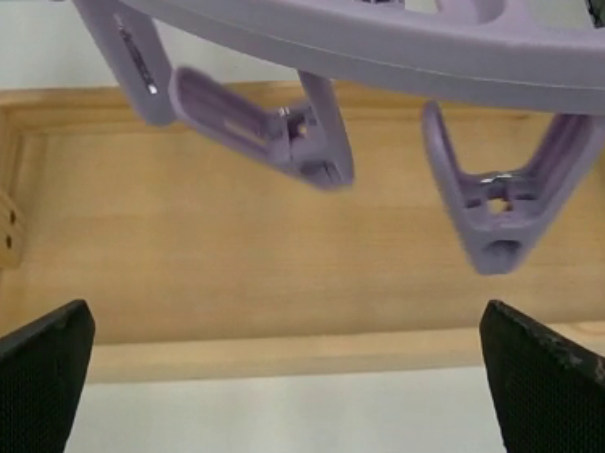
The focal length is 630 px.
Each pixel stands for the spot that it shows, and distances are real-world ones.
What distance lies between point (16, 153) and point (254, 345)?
0.28 meters

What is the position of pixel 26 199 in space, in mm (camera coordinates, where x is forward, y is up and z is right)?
(531, 23, -233)

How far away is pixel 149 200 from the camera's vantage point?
1.748 feet

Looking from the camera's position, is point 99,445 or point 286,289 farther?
point 286,289

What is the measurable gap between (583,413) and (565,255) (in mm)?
452

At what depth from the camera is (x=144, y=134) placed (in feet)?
1.84

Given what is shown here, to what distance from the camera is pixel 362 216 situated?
529 mm

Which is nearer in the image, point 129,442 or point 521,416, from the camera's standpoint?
point 521,416

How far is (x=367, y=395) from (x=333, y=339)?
6.4 centimetres

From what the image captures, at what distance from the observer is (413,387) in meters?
0.47

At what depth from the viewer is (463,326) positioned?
490mm

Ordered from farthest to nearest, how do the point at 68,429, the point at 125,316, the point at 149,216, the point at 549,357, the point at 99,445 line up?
the point at 149,216 → the point at 125,316 → the point at 99,445 → the point at 68,429 → the point at 549,357

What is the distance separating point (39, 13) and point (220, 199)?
287mm

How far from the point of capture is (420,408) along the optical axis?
18.37 inches

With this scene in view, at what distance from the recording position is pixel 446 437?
0.46 metres

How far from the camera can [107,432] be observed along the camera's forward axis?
0.46 m

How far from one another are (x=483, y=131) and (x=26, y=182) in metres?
0.40

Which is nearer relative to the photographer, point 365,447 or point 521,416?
point 521,416

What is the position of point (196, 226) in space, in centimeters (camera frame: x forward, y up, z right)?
(52.3, 0.0, -8.8)

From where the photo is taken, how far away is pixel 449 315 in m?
0.49

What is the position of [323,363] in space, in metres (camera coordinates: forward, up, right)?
(0.446, -0.097, 0.015)

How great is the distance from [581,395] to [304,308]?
39.9 centimetres

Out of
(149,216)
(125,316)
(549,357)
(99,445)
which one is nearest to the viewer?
(549,357)
